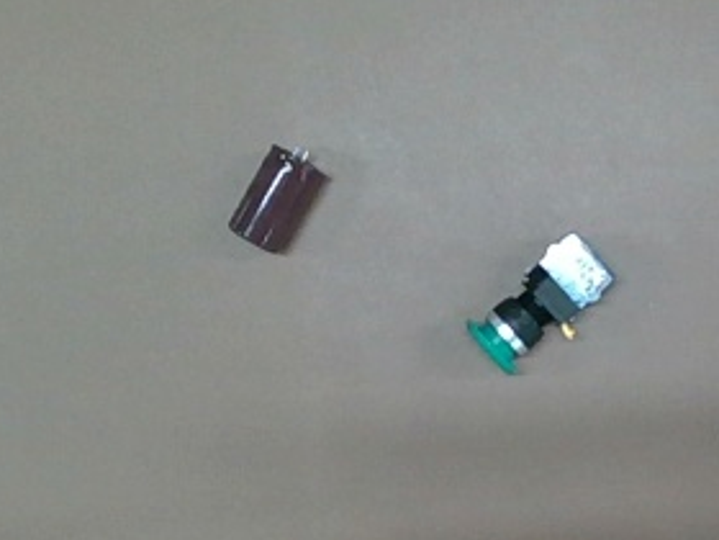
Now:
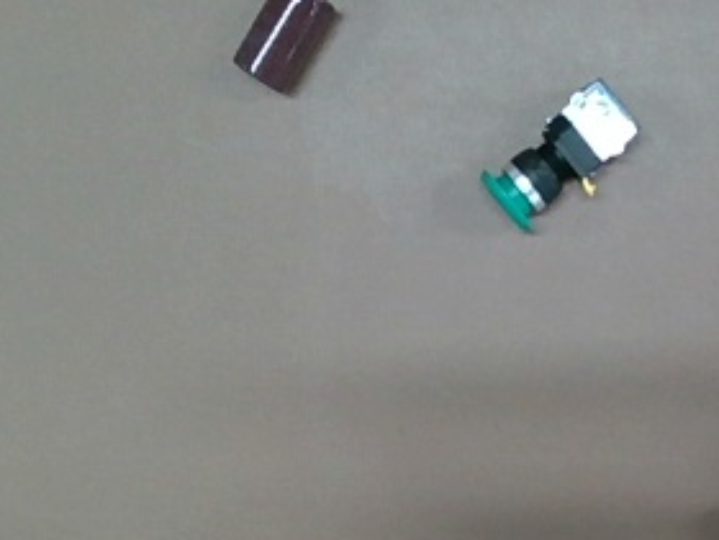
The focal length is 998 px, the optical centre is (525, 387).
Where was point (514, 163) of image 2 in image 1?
[496, 312]
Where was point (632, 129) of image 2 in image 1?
[607, 276]
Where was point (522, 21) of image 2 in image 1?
[499, 178]
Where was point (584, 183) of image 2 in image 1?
[563, 328]
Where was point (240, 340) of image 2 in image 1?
[239, 484]
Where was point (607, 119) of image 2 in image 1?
[583, 268]
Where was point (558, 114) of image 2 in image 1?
[536, 265]
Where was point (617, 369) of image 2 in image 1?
[603, 500]
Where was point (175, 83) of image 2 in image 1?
[175, 245]
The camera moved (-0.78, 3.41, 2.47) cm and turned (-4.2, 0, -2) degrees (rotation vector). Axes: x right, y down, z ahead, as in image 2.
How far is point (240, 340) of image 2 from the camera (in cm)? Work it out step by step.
Match in image 1: (239, 484)
Lens distortion: small
Without the rotation = (239, 484) rotated by (4.2, 0, 2) degrees = (238, 401)
Parallax in y = 401 − 340 = 61 px
Pixels from centre = 401 − 387 = 14 px
Depth = (focal length × move down − pixels from centre × move ahead) ÷ parallax = (998 × 3.41 − 14 × 2.47) ÷ 61 = (3403.18 − 34.58) ÷ 61 = 3368.6 ÷ 61 = 55.2 cm
